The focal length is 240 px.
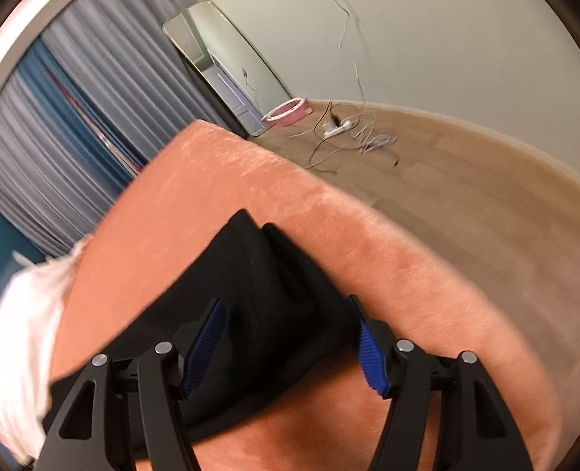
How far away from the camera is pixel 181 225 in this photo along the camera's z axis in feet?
1.038

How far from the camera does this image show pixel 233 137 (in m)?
0.476

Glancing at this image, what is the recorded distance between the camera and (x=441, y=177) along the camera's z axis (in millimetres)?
727

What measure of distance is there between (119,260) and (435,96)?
1.224 m

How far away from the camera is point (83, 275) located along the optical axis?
0.717 meters

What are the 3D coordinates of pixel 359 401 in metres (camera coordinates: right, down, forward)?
(0.033, 0.076, 0.085)

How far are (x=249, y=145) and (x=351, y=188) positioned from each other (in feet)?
2.188

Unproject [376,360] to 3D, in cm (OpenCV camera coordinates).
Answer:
(3.2, 4.5, 7.3)

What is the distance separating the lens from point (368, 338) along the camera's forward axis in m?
0.085

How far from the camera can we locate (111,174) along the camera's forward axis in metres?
1.558

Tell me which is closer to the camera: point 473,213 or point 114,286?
point 114,286

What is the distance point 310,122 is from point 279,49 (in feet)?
2.061

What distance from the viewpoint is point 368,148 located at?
3.399 ft

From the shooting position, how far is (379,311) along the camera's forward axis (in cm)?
11.1

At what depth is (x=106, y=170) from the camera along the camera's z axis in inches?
59.82

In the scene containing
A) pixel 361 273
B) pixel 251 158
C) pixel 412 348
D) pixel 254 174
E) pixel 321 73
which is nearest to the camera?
pixel 412 348

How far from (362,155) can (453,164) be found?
1.448 ft

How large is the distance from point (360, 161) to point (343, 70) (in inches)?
22.78

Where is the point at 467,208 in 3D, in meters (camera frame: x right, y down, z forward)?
(0.581, -0.090, 0.610)

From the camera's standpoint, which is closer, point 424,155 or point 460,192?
point 460,192

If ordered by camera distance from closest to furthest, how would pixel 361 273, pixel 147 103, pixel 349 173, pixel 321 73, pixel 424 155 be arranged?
pixel 361 273 → pixel 424 155 → pixel 349 173 → pixel 321 73 → pixel 147 103

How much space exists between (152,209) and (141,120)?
1.579m

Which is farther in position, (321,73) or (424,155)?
(321,73)
